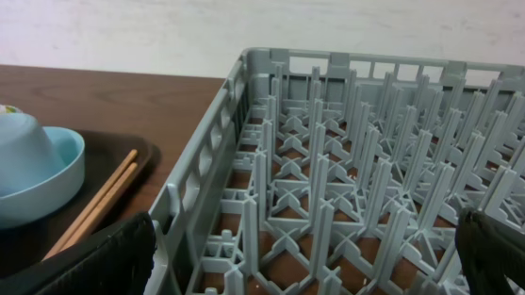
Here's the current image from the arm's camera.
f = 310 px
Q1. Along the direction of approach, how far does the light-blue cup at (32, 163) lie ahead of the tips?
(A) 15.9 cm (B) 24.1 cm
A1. (A)

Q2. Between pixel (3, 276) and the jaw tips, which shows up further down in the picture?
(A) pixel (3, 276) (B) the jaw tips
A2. (A)

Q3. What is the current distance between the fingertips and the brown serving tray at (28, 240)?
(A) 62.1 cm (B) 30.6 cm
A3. (B)

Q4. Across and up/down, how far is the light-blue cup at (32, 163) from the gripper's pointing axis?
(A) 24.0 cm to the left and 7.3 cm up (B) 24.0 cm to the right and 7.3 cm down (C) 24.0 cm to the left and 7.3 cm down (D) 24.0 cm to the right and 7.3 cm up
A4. (C)

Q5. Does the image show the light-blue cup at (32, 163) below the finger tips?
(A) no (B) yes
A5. (A)

